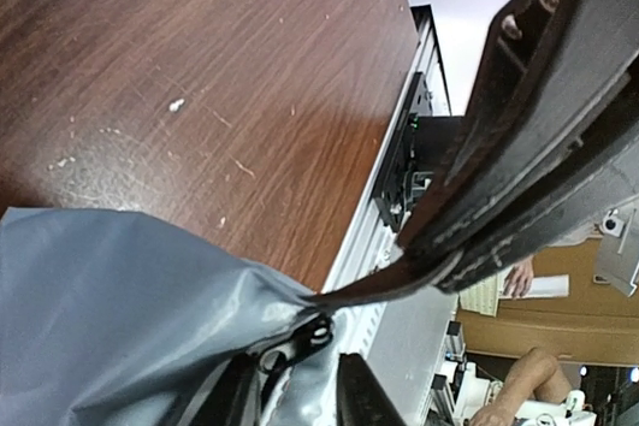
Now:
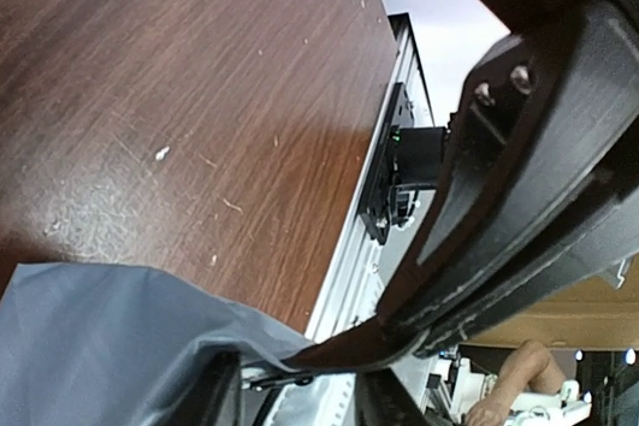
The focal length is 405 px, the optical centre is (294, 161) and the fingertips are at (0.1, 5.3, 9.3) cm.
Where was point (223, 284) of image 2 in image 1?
[230, 248]
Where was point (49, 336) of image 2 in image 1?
[31, 281]
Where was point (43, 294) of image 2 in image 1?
[30, 237]
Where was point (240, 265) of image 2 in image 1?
[249, 231]
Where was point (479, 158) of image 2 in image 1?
[505, 93]
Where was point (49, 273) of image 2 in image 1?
[39, 218]
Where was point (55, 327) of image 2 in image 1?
[39, 272]
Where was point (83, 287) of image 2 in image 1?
[72, 231]
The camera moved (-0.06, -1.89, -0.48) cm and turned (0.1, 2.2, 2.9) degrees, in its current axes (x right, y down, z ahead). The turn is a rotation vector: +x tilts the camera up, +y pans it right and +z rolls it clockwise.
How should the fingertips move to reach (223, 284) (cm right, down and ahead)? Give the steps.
Match in image 1: (230, 248)
Lens distortion: too large to triangulate
Depth by eye ≈ 21.3 cm
Right of the camera ≈ -3.9 cm
Down from the camera ≈ 6.8 cm
From the fingertips = (right, down, depth) - fingertips = (-3.9, 6.8, 21.3) - (0.1, 5.3, 9.3) = (-4.0, 1.5, 12.0) cm
Would closing now pinch that exact spot? no
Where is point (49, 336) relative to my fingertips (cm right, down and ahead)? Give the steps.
Match in image 1: (31, 281)
Lens distortion: too large to triangulate
Depth by eye ≈ 10.0 cm
Right of the camera ≈ -7.4 cm
Down from the camera ≈ 5.3 cm
From the fingertips = (right, down, depth) - fingertips = (-7.4, 5.3, 10.0) - (0.1, 5.3, 9.3) = (-7.5, 0.0, 0.7) cm
Would closing now pinch that exact spot? no
